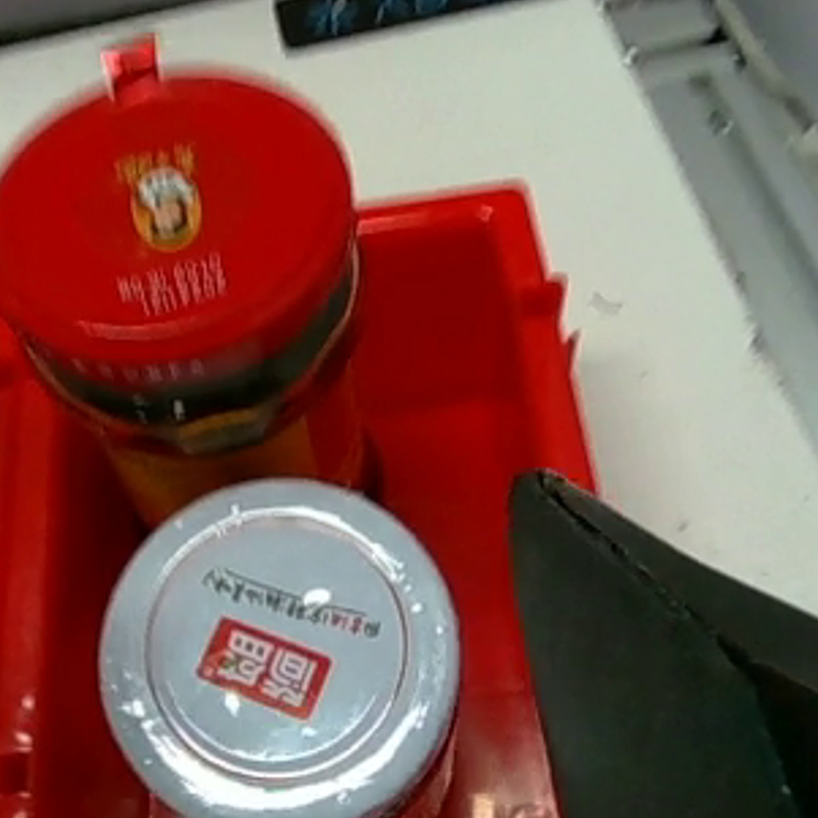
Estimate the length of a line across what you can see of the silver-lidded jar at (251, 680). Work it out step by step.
True span ≈ 5.9 cm
Endpoints: (101, 680), (457, 680)
Span in pixels = 457 - 101 = 356 px
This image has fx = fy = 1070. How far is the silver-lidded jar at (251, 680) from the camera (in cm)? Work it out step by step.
Distance from the camera = focal length · true span / span in pixels = 1070 · 5.9 / 356 = 17.7 cm
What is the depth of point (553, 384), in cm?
21.7
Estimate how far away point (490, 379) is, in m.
0.277
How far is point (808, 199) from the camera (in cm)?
35.4
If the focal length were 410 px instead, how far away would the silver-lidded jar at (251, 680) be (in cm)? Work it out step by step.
Distance from the camera = focal length · true span / span in pixels = 410 · 5.9 / 356 = 6.8 cm
